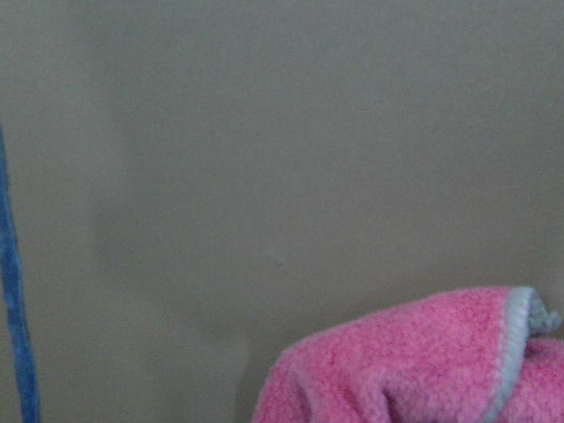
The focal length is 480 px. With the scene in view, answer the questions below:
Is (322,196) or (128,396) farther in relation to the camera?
(128,396)

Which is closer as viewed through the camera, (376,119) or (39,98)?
(376,119)

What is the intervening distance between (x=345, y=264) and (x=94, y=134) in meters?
0.099

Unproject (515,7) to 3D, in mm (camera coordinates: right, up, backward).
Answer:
(68, 59, -136)

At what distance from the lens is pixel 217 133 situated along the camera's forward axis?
0.163m

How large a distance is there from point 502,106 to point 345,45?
0.169 feet

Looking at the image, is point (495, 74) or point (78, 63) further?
point (78, 63)

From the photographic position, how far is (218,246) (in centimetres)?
17.2

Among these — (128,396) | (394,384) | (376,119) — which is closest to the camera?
(394,384)

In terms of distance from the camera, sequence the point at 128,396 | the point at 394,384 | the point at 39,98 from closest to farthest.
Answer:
1. the point at 394,384
2. the point at 39,98
3. the point at 128,396

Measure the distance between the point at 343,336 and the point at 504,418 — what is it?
0.048m

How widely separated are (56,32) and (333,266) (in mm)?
124

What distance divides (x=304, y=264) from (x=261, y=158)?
0.040m

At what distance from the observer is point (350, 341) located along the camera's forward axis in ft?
0.467

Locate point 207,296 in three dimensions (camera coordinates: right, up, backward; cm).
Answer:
(-2.7, -3.1, -17.8)

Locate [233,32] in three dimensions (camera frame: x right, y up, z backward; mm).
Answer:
(-16, 57, -154)

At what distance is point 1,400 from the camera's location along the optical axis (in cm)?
20.9

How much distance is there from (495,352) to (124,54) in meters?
0.148

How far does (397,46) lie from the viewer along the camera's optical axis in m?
0.145

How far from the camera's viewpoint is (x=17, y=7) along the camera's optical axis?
0.548ft

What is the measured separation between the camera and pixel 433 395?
127 millimetres

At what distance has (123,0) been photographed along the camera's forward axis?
0.521 ft

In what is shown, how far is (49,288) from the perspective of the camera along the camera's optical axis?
7.52 inches
